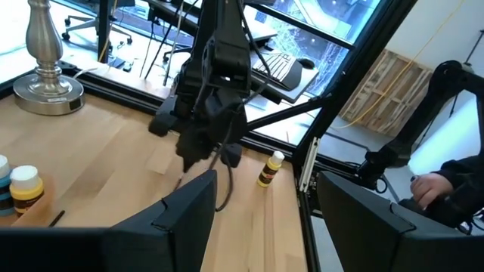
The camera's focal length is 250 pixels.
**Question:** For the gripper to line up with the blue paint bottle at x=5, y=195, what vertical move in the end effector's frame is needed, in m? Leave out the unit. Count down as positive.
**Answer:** 0.135

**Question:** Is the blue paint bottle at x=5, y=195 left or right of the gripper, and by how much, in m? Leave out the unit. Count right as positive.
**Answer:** -0.345

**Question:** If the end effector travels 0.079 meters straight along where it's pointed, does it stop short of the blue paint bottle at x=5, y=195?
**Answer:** yes

